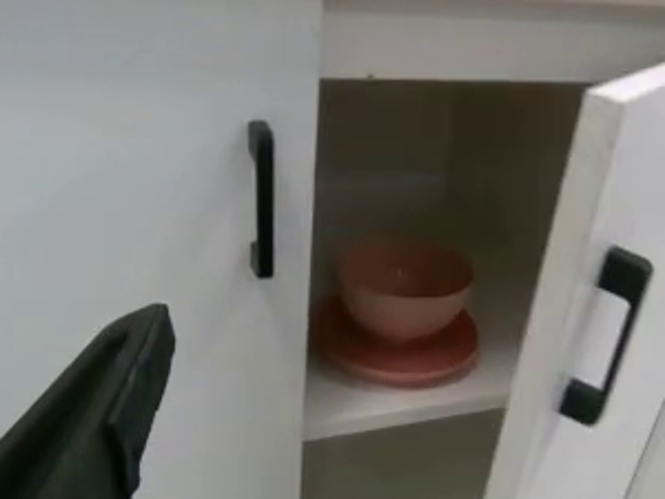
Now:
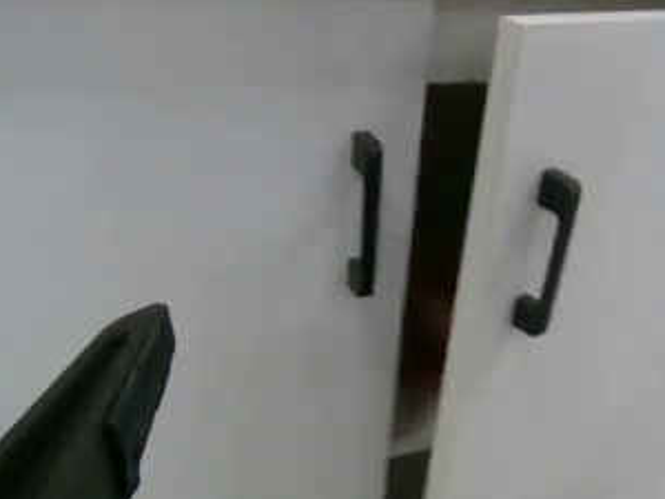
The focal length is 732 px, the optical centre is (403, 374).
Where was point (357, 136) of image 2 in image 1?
[253, 125]
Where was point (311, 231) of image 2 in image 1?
[210, 214]
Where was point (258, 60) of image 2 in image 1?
[148, 51]
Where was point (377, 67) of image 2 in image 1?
[267, 61]
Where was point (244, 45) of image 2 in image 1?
[134, 36]
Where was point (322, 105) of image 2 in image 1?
[214, 95]
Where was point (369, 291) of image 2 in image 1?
[269, 273]
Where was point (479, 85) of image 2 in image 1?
[374, 82]
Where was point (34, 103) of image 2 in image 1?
out of view
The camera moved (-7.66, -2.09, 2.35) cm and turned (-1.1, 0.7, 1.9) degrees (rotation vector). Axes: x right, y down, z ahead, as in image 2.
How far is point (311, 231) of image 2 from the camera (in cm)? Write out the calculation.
Match in image 1: (210, 214)
Lens distortion: small
Corrected for the turn = (210, 214) rotated by (1.1, -0.7, -1.9) degrees = (194, 205)
Disparity in x = 194 - 311 = -117 px
Pixels from centre = 194 - 403 = -209 px
Depth = (focal length * move right - pixels from centre * move ahead) / disparity = (732 * (-7.66) - (-209) * 2.35) / (-117) = (-5607.12 - (-491.15)) / (-117) = -5115.97 / (-117) = 43.7 cm
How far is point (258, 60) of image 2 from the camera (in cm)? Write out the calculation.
Match in image 1: (148, 51)
Lens distortion: small
Corrected for the turn = (148, 51) rotated by (1.1, -0.7, -1.9) degrees = (125, 42)
Disparity in x = 125 - 258 = -133 px
Pixels from centre = 125 - 403 = -278 px
Depth = (focal length * move right - pixels from centre * move ahead) / disparity = (732 * (-7.66) - (-278) * 2.35) / (-133) = (-5607.12 - (-653.3)) / (-133) = -4953.82 / (-133) = 37.2 cm
